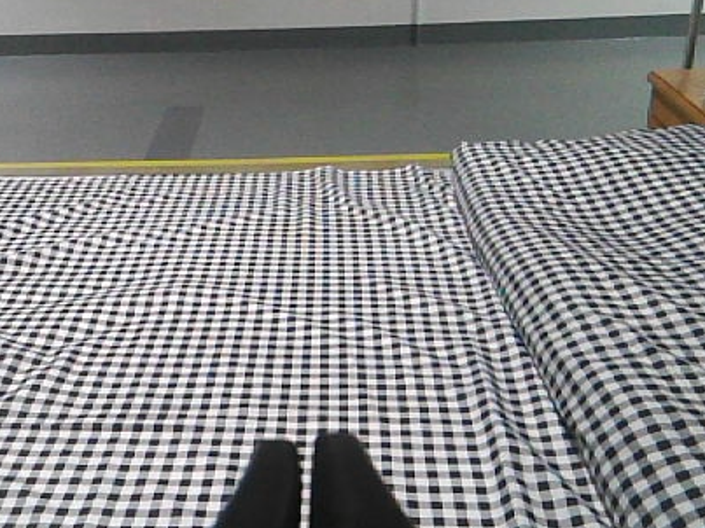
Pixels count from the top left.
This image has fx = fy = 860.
> which one is more distant the spot at (361, 144) or the spot at (429, 345)
the spot at (361, 144)
> which one is more distant the spot at (417, 298) or the spot at (698, 100)
the spot at (698, 100)
> How far back from the lens is the spot at (492, 506)? In cm, please.
75.9 cm
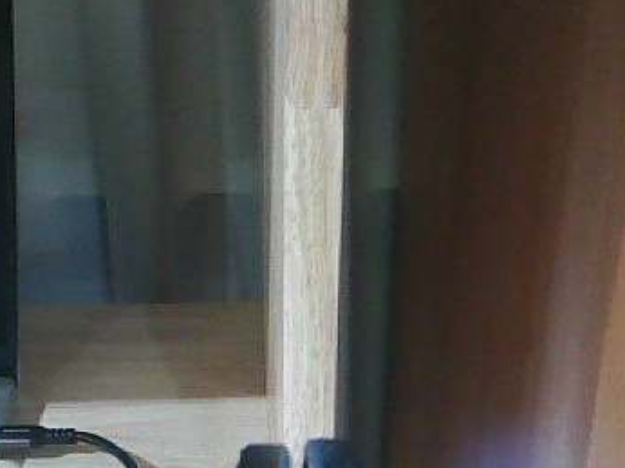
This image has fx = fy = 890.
> which one is more distant the spot at (329, 458) or the spot at (55, 282)
the spot at (55, 282)
> which one is more distant the spot at (111, 253) or the spot at (293, 2)
the spot at (111, 253)
> How far back from the lens is the spot at (298, 295)? In cm, please.
25.8 cm
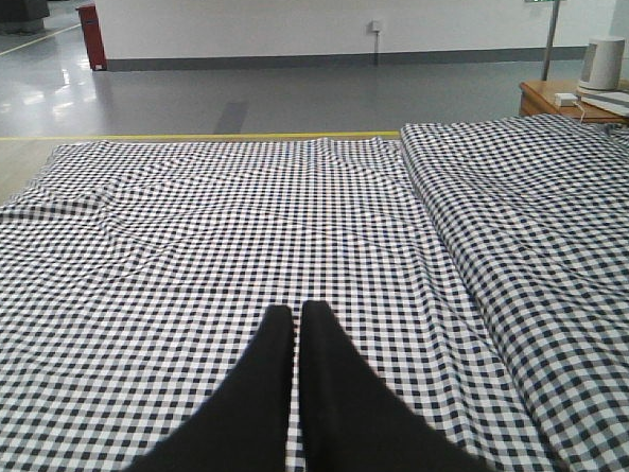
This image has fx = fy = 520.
> which one is more distant the spot at (161, 217) or the spot at (159, 283)
the spot at (161, 217)
> which one is more distant the spot at (452, 181) or the spot at (423, 462)
the spot at (452, 181)
> How far back from the lens is the spot at (562, 109)? In cm, please.
170.6 cm
